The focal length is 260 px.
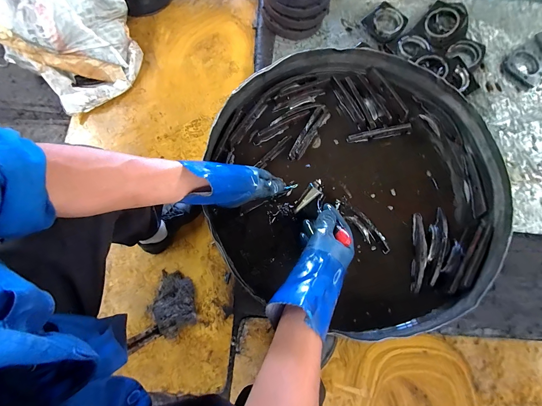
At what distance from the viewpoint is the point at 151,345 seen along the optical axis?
0.770 metres

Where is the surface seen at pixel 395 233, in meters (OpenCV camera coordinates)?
(0.245, 0.060, 0.512)

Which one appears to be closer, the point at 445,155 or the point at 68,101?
the point at 445,155

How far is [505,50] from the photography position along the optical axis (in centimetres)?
101.9

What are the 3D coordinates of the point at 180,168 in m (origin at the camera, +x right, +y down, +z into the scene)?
(-0.140, -0.054, 0.402)

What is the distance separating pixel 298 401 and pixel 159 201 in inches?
12.42

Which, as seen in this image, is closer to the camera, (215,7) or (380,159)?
(380,159)

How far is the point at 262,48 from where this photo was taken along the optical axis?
3.444 ft

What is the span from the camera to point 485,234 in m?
0.483

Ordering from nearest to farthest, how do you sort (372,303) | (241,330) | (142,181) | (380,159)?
1. (142,181)
2. (372,303)
3. (380,159)
4. (241,330)

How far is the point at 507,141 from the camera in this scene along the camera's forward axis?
0.925 m

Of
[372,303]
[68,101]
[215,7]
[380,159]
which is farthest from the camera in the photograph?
[215,7]

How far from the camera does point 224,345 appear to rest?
0.778 m

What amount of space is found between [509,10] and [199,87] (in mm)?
1288

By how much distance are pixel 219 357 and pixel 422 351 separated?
0.612m

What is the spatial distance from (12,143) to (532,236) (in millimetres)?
1276

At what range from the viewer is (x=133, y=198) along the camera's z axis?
37.2cm

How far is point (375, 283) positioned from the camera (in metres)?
0.491

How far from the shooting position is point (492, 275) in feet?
1.418

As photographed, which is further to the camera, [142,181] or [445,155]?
[445,155]

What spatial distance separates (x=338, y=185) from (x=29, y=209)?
48.7cm

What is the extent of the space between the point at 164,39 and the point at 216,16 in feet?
0.806

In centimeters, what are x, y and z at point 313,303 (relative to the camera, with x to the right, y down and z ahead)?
(5.2, 12.3, 31.8)
